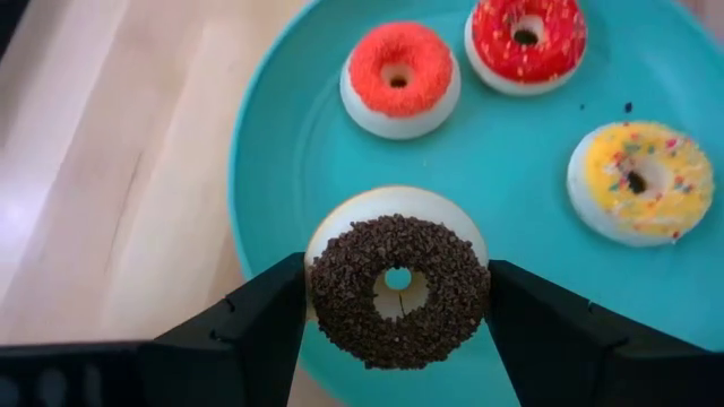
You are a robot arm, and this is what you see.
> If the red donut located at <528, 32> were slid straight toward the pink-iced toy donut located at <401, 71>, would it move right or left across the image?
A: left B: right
A
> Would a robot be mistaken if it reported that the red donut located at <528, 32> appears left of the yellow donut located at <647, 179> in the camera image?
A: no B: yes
A
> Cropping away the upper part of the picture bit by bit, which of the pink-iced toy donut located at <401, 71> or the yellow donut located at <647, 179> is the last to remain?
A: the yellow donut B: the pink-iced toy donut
A
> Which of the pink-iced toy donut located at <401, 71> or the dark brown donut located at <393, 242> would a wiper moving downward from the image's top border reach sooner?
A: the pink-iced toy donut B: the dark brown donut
A
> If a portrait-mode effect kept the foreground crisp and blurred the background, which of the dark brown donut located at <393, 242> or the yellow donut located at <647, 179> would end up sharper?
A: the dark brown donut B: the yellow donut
A
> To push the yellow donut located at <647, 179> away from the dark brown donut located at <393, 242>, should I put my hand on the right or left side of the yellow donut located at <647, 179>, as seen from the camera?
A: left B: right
A
